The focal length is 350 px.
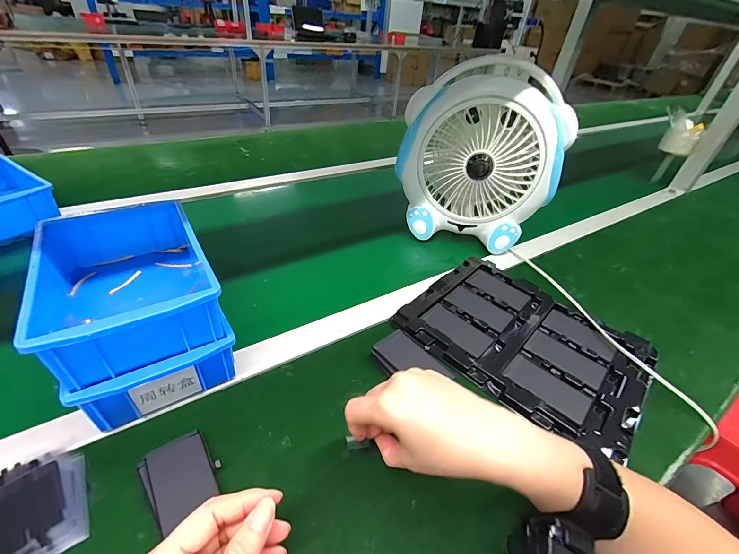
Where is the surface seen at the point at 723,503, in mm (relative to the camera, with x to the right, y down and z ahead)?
(1102, 704, 1079)

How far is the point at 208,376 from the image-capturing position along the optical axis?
0.34 metres

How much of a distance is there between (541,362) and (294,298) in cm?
51.0

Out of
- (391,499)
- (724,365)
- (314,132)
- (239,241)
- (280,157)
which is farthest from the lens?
(314,132)

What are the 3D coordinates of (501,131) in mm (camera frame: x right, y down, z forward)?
(200, -219, 522)

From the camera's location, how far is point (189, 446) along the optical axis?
303 mm

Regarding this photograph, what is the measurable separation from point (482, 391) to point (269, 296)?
507 millimetres

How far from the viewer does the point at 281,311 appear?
0.76 m

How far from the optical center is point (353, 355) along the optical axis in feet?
1.33

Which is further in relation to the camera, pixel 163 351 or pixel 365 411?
pixel 163 351

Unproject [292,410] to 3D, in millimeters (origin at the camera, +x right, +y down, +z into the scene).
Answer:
(-77, 134, 348)

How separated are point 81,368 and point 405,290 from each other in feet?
1.25

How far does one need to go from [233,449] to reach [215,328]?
0.11 metres

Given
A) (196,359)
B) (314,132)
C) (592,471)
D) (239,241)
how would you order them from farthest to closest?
(314,132)
(239,241)
(196,359)
(592,471)

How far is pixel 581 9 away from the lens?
3.791 ft

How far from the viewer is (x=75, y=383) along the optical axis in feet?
0.89

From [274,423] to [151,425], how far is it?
0.11 m

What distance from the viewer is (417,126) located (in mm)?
548

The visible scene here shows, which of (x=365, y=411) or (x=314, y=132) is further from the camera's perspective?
(x=314, y=132)

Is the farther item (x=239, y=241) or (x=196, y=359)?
(x=239, y=241)

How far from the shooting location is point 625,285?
592mm

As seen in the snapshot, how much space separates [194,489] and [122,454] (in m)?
0.08

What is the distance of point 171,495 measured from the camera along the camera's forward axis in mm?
273
